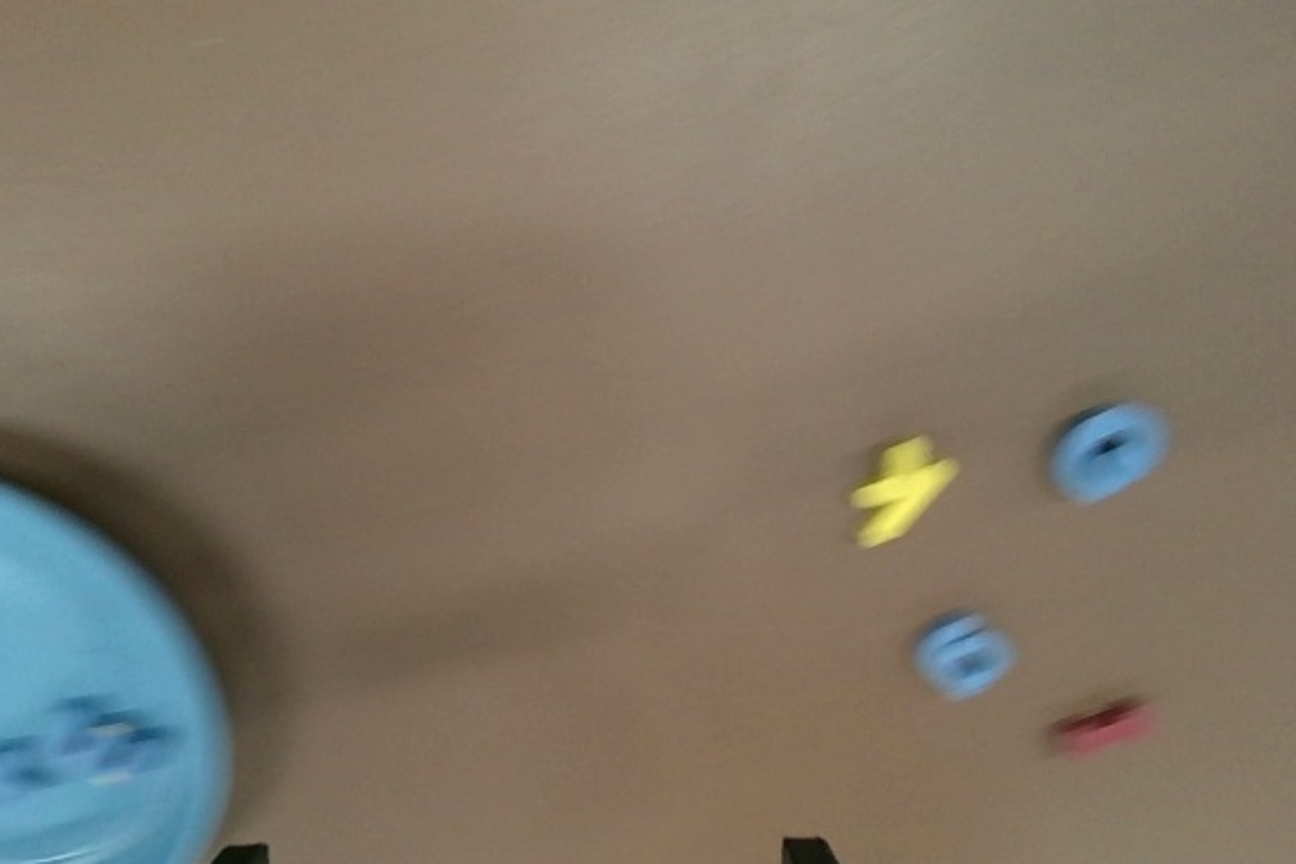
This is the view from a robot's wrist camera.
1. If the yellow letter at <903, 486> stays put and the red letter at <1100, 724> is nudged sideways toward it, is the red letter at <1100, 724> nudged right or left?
Left
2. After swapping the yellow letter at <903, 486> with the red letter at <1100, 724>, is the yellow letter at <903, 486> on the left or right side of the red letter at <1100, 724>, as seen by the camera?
Right
